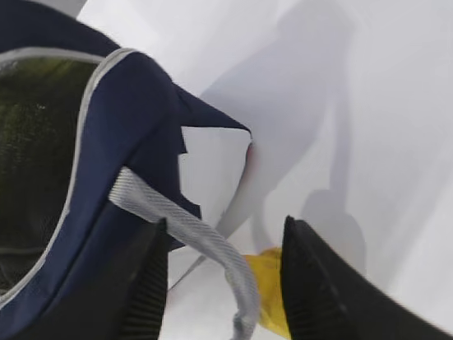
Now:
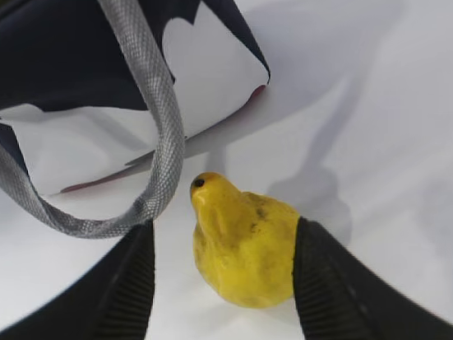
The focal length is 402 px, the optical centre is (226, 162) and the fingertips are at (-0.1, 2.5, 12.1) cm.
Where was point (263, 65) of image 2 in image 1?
[242, 129]
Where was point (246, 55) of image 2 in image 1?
[227, 133]
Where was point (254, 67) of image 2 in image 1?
[236, 135]
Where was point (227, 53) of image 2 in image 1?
[216, 145]
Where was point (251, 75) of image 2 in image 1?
[237, 143]
